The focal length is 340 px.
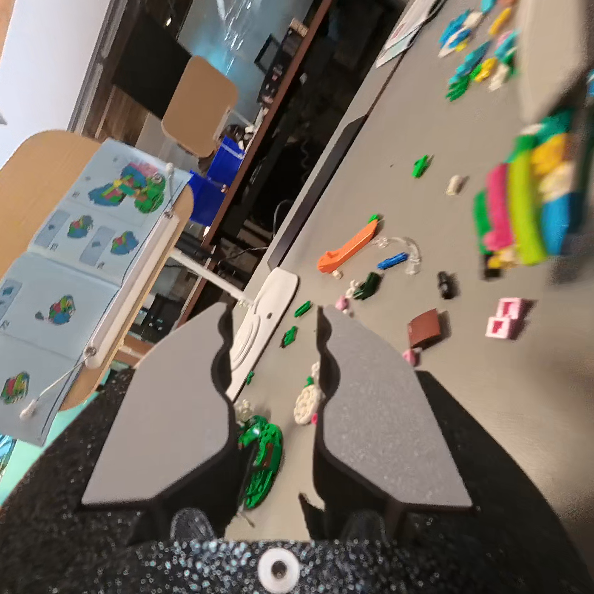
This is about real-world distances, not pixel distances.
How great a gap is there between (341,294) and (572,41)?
8.01 inches

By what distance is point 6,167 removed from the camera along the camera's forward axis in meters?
0.434

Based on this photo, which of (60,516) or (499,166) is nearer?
(60,516)

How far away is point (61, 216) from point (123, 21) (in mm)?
3974

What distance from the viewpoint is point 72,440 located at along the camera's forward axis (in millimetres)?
67

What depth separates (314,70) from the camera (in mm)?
1635

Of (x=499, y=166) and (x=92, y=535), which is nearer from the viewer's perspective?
(x=92, y=535)

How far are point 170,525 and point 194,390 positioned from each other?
0.100 feet

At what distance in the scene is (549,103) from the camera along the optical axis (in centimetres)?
10.3

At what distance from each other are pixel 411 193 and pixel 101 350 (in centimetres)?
33.8

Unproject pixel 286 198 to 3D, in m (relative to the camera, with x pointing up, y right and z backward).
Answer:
(0.477, -0.059, -1.782)

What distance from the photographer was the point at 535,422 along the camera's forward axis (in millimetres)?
109

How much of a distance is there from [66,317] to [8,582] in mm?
393

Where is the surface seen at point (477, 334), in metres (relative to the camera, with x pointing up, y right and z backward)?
(-0.017, 0.074, -0.146)

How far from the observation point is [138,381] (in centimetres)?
8.4

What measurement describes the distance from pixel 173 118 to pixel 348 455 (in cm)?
174.6

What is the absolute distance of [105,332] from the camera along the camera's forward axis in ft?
1.183

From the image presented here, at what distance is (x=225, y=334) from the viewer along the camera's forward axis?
0.107 meters

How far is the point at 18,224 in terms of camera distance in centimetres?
40.6

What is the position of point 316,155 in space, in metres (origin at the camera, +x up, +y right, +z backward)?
(0.659, 0.083, -1.739)
